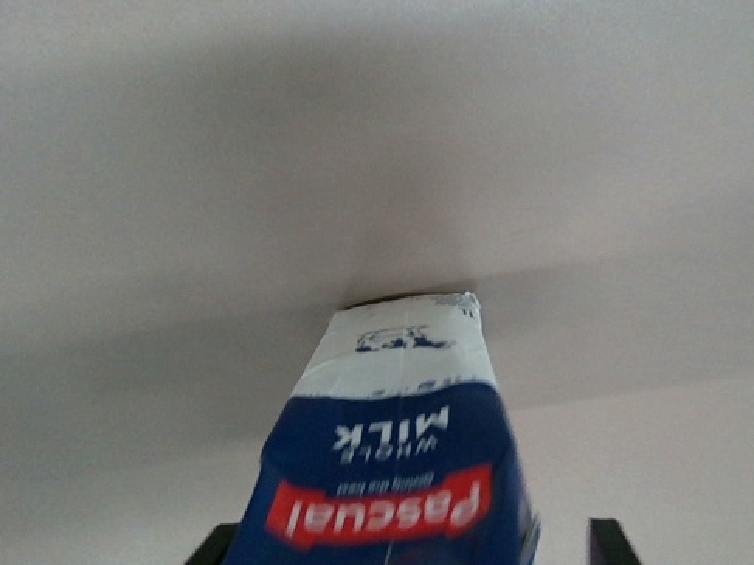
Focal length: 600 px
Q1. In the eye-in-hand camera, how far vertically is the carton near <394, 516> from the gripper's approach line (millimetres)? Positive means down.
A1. -19

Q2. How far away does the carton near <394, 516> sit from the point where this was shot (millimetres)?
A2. 132

